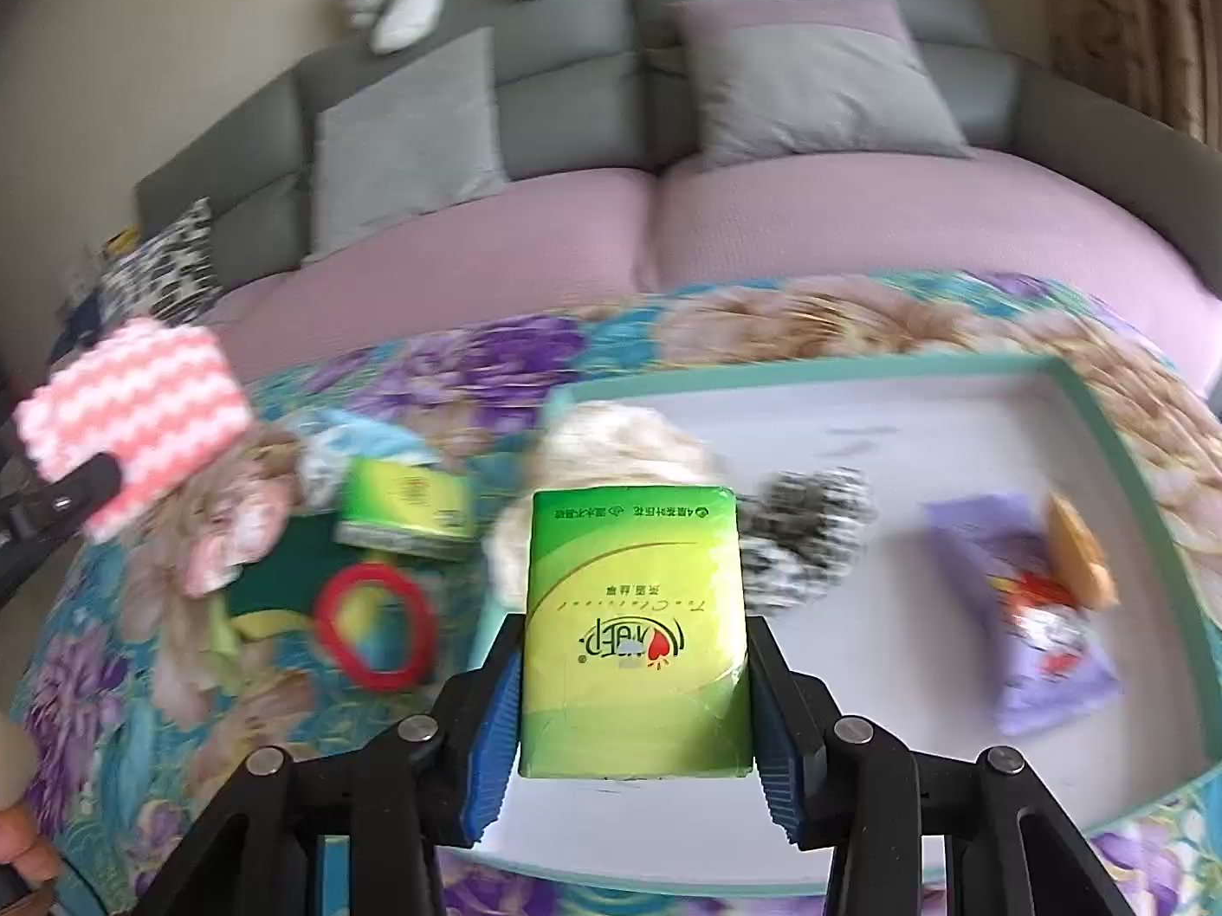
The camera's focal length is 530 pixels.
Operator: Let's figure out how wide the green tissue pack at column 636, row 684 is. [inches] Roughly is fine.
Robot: roughly 2 inches
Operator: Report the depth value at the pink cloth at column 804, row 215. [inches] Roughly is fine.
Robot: Looks like 19 inches.
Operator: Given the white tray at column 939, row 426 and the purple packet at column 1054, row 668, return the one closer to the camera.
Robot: I'd say the purple packet.
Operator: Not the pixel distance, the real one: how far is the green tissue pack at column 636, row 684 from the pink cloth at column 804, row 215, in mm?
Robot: Approximately 521 millimetres.
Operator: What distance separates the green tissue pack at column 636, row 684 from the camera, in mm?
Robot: It's 96 millimetres away.
